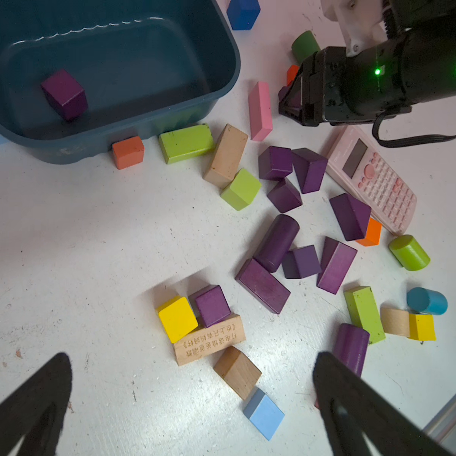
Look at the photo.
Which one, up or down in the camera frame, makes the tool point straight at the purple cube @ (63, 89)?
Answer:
up
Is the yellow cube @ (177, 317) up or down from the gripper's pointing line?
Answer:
down
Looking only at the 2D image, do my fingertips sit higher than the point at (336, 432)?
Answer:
yes
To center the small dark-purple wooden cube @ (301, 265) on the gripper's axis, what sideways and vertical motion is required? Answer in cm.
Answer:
right by 11.9 / down by 7.5
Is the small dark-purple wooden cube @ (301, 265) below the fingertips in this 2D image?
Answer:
no
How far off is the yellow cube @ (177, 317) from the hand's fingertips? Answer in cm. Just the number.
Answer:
14.4
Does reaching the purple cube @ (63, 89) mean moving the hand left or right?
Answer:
left
